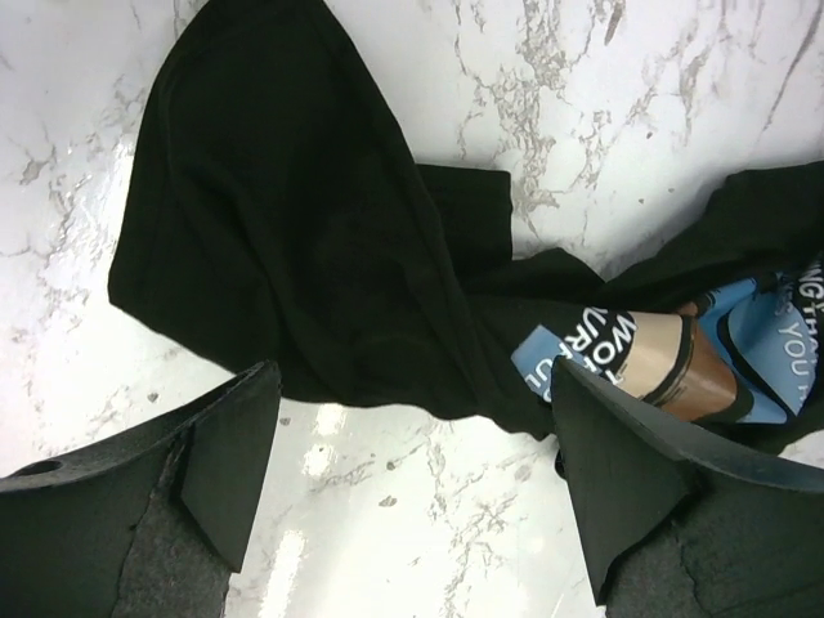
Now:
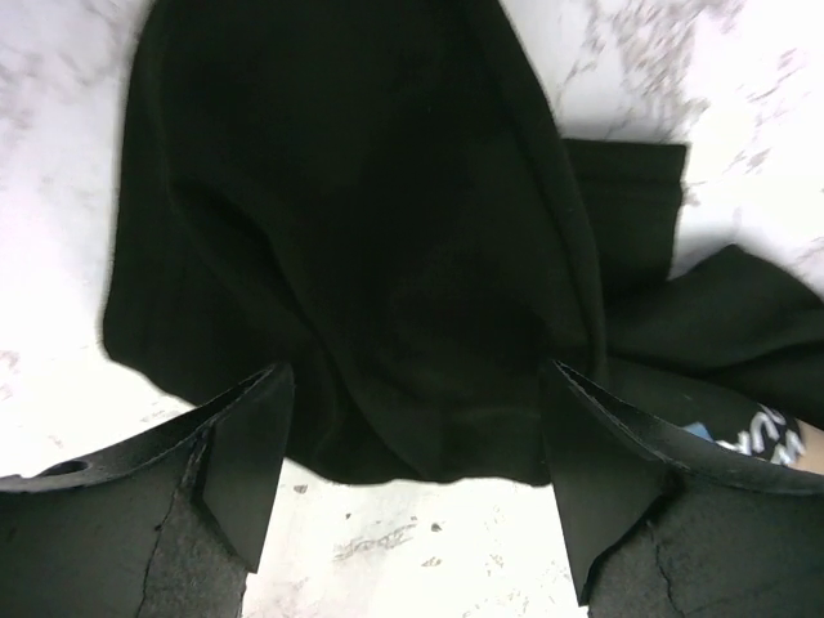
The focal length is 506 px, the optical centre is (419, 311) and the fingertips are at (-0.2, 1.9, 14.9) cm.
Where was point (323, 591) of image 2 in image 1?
[300, 526]
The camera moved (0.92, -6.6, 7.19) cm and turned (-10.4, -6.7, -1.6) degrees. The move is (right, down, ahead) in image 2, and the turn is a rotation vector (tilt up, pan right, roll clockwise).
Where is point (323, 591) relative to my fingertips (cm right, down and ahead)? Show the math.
Same point in image 1: (300, 526)
Lens distortion: small
Corrected for the turn = (300, 526) rotated by (10.4, 6.7, 1.6) degrees = (362, 419)
Parallax in y = 419 - 591 = -172 px
Pixels from centre = 419 - 311 = 108 px
Depth = (focal length · move down - pixels from centre · move ahead) / parallax = (506 · (-6.6) - 108 · 7.19) / (-172) = (-3339.6 - 776.52) / (-172) = -4116.12 / (-172) = 23.9 cm
Right of the camera ≈ -4.6 cm
Down from the camera ≈ 13.4 cm
Offset = (right, down, depth) - fingertips = (-4.6, 13.4, 23.9) - (-0.2, 1.9, 14.9) = (-4.4, 11.5, 9.0) cm
Is that point where the fingertips would close? no
